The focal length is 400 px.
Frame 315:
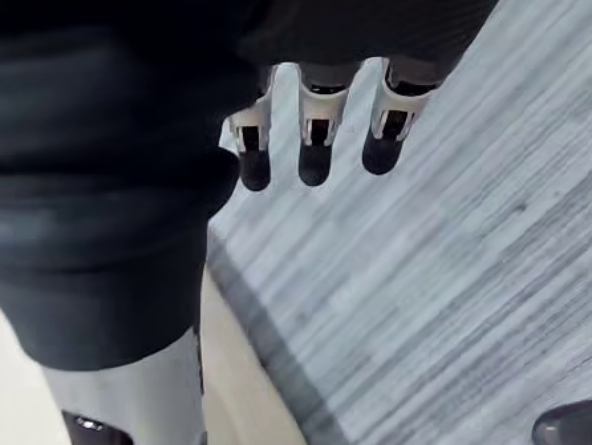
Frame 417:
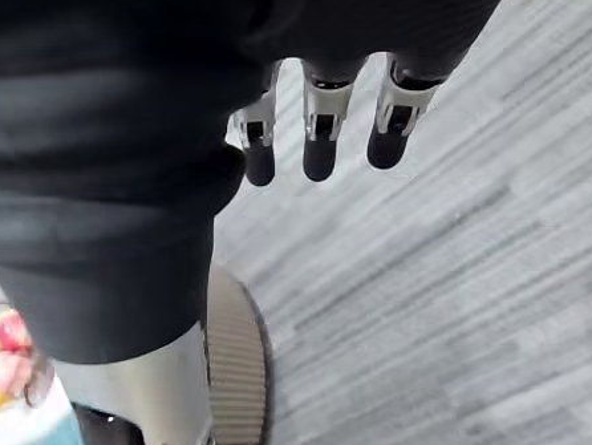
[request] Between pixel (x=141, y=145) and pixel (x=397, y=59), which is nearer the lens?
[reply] pixel (x=141, y=145)
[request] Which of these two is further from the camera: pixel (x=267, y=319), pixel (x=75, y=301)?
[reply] pixel (x=267, y=319)
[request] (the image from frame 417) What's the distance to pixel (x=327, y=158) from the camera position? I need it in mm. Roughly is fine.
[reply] 195 millimeters
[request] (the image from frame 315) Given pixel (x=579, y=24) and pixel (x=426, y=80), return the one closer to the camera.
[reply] pixel (x=426, y=80)
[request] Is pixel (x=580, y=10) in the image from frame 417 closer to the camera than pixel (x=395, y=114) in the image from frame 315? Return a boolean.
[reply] false
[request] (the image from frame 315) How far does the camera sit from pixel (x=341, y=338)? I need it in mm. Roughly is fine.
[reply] 676 millimeters
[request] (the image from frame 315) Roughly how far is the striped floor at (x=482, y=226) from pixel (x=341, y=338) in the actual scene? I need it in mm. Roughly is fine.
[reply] 278 millimeters
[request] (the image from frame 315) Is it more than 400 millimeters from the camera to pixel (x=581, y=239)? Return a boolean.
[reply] true
